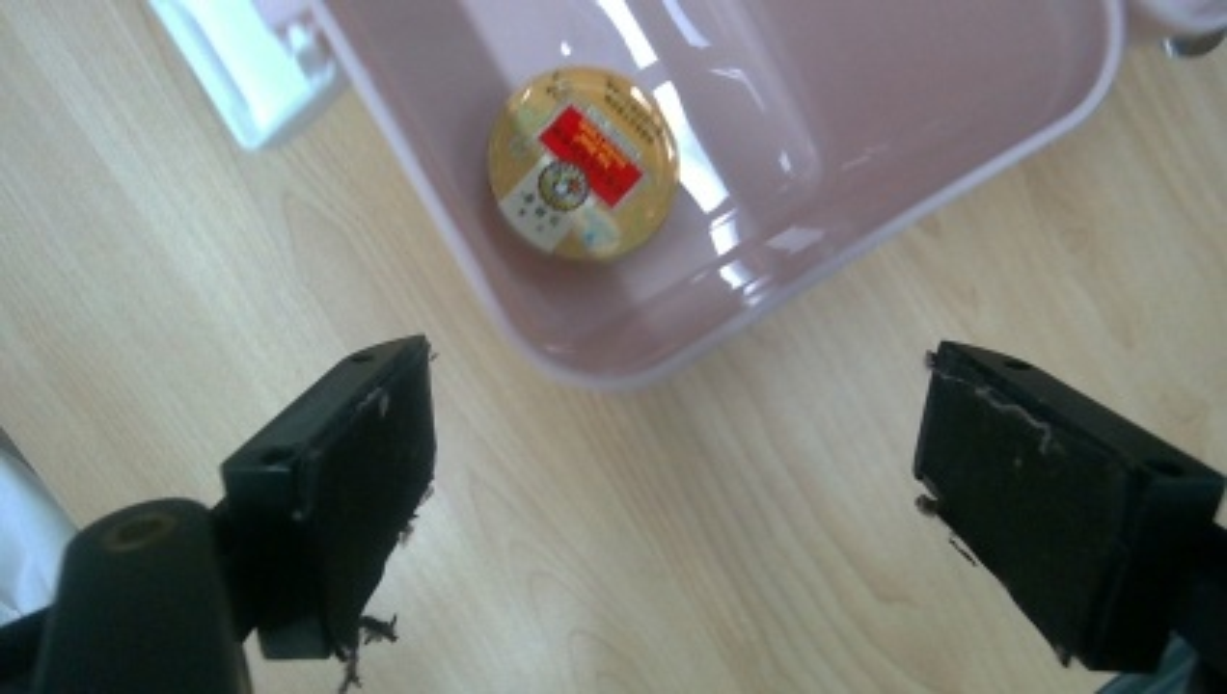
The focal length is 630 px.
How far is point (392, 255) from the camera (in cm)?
24.1
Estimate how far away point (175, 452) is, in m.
0.23
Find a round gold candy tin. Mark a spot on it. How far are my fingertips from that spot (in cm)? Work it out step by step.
Where the fingertips would meet: at (662, 383), depth ≈ 11.2 cm
Round gold candy tin: at (580, 140), depth ≈ 21.5 cm
Ahead = object depth - fingertip depth = 21.5 - 11.2 = 10.3 cm
Right of the fingertips ≈ -2.0 cm
Down from the fingertips ≈ -7.7 cm
Total distance = √(ahead² + right² + down²) = √(10.3² + (-2.0)² + (-7.7)²) = 13.0 cm
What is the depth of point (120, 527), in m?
0.06
